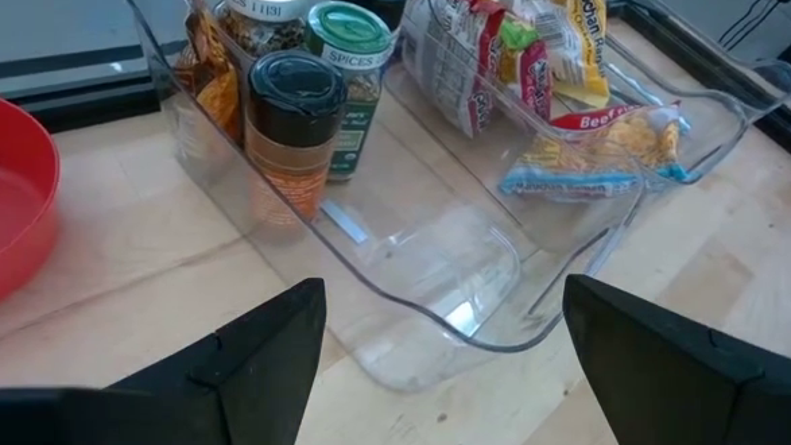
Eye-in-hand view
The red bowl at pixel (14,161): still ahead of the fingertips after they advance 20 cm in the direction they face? No
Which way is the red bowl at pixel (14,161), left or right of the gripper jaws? Left, as far as I can tell.
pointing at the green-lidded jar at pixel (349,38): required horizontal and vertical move 3.7 cm to the left and 6.3 cm up, roughly.
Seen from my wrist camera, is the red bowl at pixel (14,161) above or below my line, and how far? Jog 0.3 cm up.
